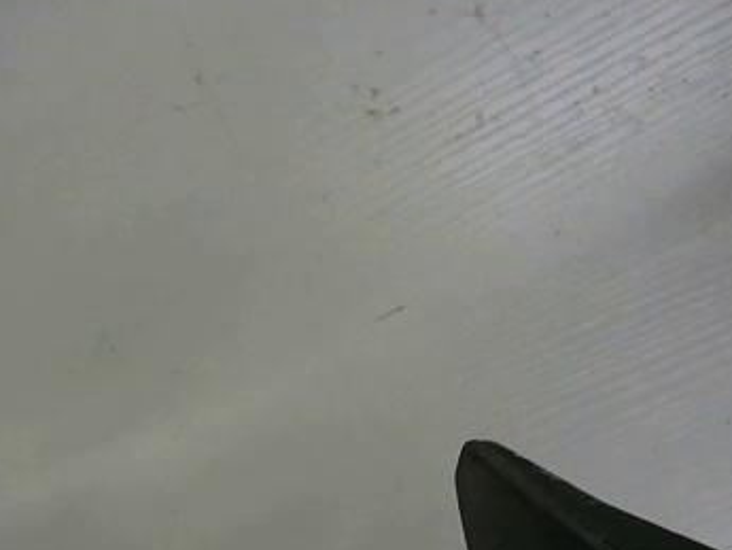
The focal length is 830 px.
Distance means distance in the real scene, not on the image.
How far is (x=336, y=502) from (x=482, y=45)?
6.09 inches

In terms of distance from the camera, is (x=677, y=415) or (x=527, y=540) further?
(x=677, y=415)

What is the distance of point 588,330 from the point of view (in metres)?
0.28

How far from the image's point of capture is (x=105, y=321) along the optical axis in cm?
27.6

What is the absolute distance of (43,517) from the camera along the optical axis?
275mm

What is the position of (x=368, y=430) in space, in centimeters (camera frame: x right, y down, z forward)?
(0.0, 5.2, 27.5)

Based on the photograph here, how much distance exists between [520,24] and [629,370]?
114 mm

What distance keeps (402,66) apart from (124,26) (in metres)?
0.09

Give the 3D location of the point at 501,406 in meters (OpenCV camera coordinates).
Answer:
(0.043, 0.043, 0.275)

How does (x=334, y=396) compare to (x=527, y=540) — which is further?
(x=334, y=396)

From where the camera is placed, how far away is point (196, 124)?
0.28m

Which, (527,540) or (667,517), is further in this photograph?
(667,517)

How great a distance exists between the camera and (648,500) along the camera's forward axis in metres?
0.28

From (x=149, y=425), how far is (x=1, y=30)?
0.14 metres

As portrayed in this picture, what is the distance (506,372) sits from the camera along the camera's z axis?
276mm

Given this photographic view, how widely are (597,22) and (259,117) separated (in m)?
0.11

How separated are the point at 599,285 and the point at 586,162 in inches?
1.53

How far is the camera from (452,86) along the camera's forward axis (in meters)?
0.28

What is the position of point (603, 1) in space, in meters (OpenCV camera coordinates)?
(0.072, -0.083, 0.278)

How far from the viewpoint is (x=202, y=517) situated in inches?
10.81

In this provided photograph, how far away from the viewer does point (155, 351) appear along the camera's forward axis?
0.905 feet
